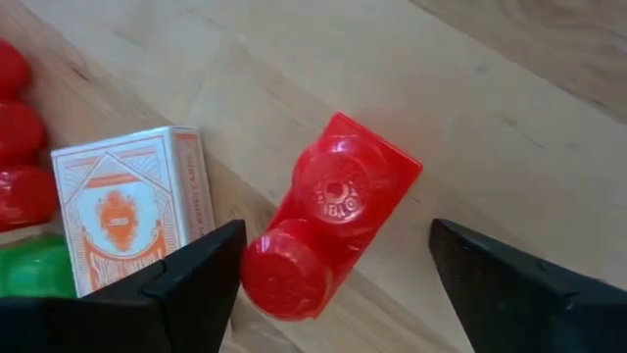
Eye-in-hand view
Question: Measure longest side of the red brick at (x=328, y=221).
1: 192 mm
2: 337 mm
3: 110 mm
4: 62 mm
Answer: 4

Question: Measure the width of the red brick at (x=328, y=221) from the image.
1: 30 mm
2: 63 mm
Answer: 1

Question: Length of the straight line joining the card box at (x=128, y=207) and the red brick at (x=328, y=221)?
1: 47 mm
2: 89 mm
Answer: 2

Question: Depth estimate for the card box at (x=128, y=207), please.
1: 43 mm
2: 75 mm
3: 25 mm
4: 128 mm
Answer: 4

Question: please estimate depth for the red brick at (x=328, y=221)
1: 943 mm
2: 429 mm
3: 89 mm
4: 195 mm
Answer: 3

